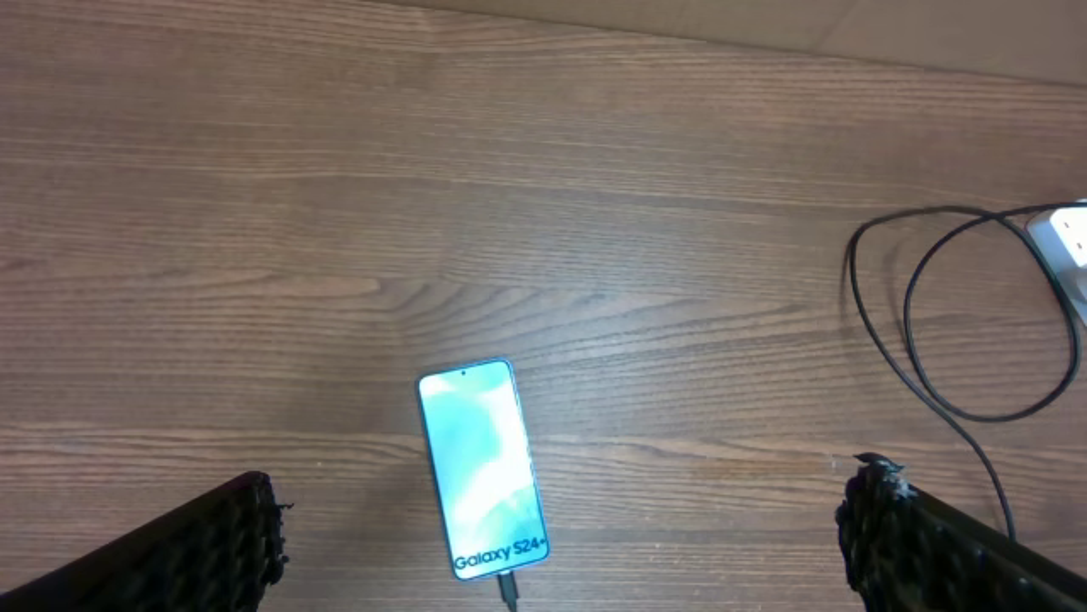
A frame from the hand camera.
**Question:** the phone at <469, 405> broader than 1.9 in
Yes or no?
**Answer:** Yes

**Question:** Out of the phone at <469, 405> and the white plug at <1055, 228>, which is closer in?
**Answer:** phone

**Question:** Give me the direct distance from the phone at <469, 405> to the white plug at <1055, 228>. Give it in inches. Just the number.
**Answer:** 22.5

